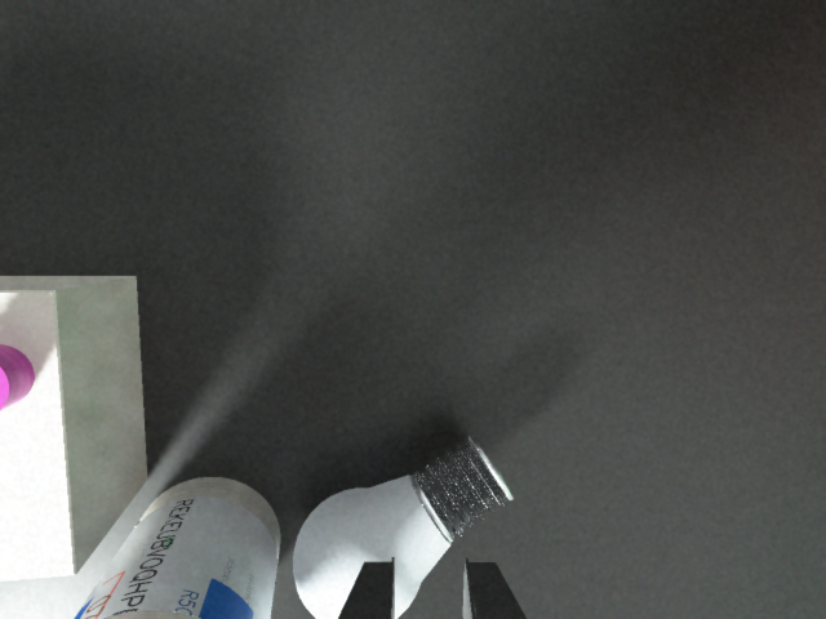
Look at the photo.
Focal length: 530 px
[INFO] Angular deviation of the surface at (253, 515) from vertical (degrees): 1
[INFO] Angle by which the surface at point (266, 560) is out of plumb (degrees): 0
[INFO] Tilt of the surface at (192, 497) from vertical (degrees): 1
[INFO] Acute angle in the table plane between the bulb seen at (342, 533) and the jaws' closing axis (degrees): 32
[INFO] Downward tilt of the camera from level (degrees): 78
